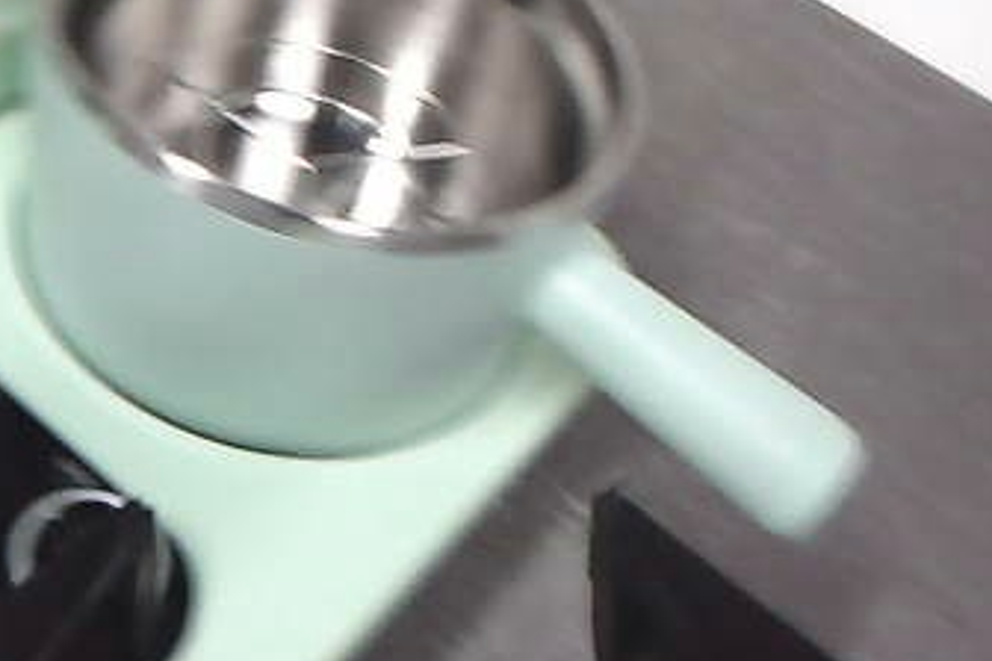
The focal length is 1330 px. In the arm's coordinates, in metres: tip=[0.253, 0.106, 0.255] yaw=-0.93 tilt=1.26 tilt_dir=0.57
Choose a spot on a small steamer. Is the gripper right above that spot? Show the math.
Small steamer: pixel (320, 184)
Going straight down, the gripper lands: below the image
Offset right in the image ≈ 0.014 m
Offset up in the image ≈ 0.225 m
Image right, in the arm's axes = (cos(yaw), sin(yaw)) = (cos(-0.93), sin(-0.93)) = (0.598, -0.802)
Image up, in the arm's axes = (-sin(yaw), cos(yaw)) = (0.802, 0.598)
Move = offset right * image right + offset up * image up = 0.014 * (0.598, -0.802) + 0.225 * (0.802, 0.598) = (0.189, 0.123) m
Goal = tip + move = (0.253, 0.106) + (0.189, 0.123) = (0.442, 0.229) m
Distance to move = sqrt(0.189^2 + 0.123^2) = 0.225 m
Lined up (within 0.02 m)? 0.225 >= 0.02, so no
